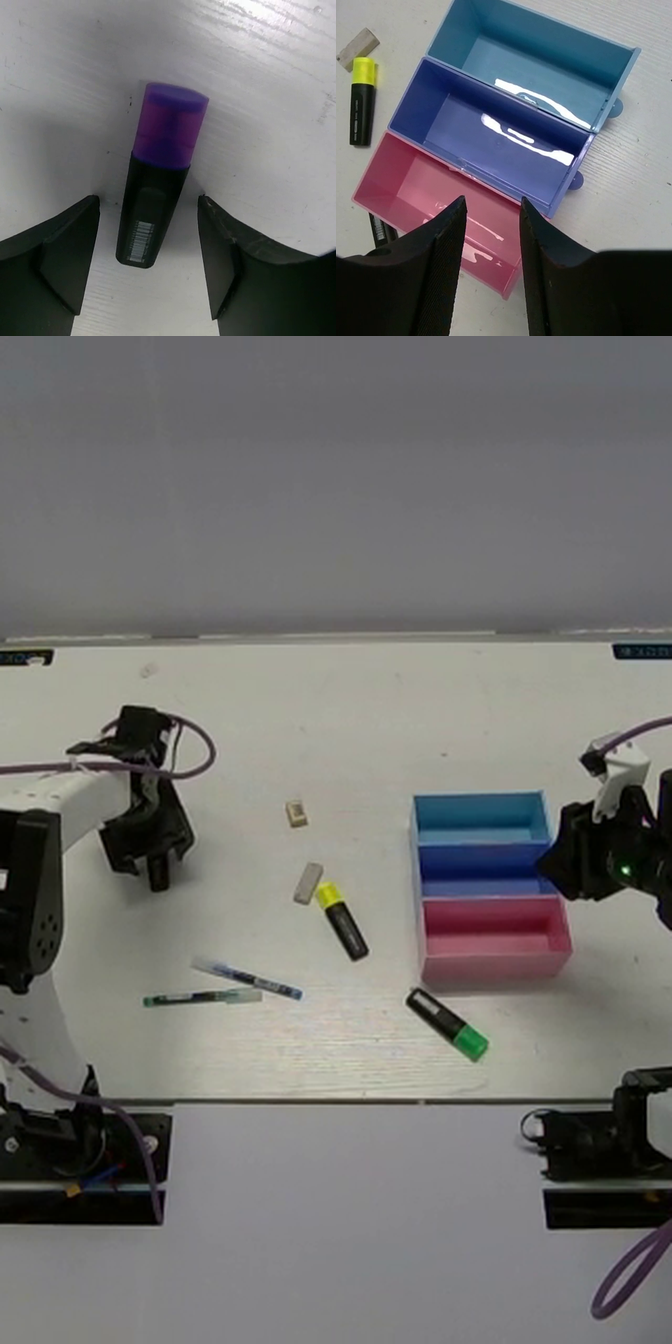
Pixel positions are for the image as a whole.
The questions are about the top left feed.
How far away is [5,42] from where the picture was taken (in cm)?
10.6

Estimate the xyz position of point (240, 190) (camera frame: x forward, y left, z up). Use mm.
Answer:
(146, -38, -12)

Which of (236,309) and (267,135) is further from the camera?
(267,135)

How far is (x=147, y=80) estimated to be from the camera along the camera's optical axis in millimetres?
116

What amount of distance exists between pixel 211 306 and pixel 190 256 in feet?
0.259

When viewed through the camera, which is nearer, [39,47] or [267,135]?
[39,47]

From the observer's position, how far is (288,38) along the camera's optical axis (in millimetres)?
109

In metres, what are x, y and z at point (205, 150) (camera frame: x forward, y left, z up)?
(0.133, -0.018, 0.009)

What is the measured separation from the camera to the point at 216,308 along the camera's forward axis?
0.277 feet

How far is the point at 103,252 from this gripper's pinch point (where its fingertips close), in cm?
4.8

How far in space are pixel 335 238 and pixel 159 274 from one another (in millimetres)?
109

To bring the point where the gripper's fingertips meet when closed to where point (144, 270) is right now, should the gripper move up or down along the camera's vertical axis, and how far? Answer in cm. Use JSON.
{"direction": "down", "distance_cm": 4.8}

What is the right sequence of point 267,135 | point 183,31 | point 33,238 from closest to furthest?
point 33,238 → point 183,31 → point 267,135

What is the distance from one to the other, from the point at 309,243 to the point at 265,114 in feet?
0.300

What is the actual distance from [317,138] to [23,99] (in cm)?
13.6

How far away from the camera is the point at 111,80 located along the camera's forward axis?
115 millimetres

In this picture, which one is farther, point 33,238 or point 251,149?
point 251,149

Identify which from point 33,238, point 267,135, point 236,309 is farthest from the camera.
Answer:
point 267,135

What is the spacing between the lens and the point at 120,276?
0.587 feet

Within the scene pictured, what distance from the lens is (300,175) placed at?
0.142 meters

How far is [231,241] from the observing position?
8.5 cm

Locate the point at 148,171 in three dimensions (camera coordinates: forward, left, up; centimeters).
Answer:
(12.0, 0.8, -0.1)

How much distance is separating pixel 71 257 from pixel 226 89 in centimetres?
9.1

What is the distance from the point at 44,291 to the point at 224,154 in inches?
3.76

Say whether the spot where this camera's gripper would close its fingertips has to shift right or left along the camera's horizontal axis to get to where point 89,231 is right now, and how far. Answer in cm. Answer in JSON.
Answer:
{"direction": "left", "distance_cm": 2.4}

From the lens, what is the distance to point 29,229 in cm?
9.0

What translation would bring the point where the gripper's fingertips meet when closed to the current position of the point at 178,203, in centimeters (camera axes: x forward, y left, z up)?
(0.0, -1.7, -0.1)
